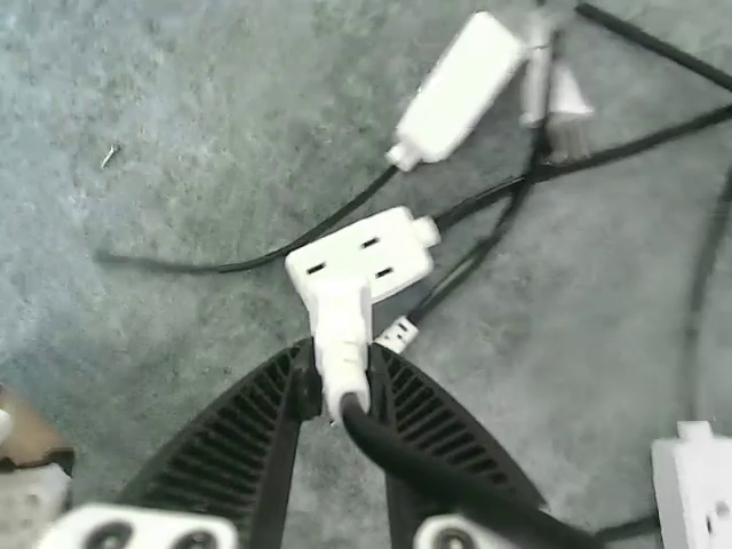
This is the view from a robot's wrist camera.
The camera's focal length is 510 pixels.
The photo places the white outlet block located at column 368, row 255 at a depth of 7.4 in.
The photo places the spot at pixel column 64, row 241 at a depth of 8.1 in.
The photo places the spot at pixel column 391, row 379 at a depth of 4.5 in.
The photo places the white plug located at column 341, row 310 at a depth of 4.9 in.
The photo places the spot at pixel column 536, row 248 at a depth of 8.1 in.
The photo places the spot at pixel column 646, row 341 at a depth of 8.3 in.
Judging by eye, the spot at pixel column 157, row 303 is 8.2 in from the camera.
